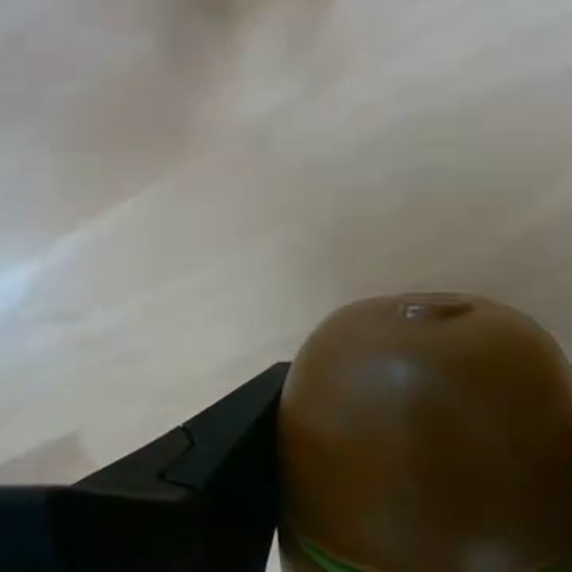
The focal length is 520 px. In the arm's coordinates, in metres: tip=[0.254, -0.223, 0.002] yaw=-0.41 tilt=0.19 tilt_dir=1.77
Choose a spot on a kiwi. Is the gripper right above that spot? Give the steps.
Kiwi: at (428, 428)
Spot straight below the gripper: (408, 381)
Error right in the picture: about 0.003 m
Error up in the picture: about 0.010 m (measured parallel to the ground, though from here the point appears below the landing spot)
Picture right, in the arm's axes = (cos(yaw), sin(yaw)) = (cos(-0.41), sin(-0.41)) = (0.917, -0.399)
Picture up, in the arm's axes = (-sin(yaw), cos(yaw)) = (0.399, 0.917)
Move = error right * picture right + error up * picture up = 0.003 * (0.917, -0.399) + 0.010 * (0.399, 0.917) = (0.007, 0.008) m
New position = tip + move = (0.254, -0.223) + (0.007, 0.008) = (0.261, -0.215) m
Distance to move = sqrt(0.007^2 + 0.008^2) = 0.011 m
Lined up (within 0.02 m)? 0.011 < 0.02, so yes
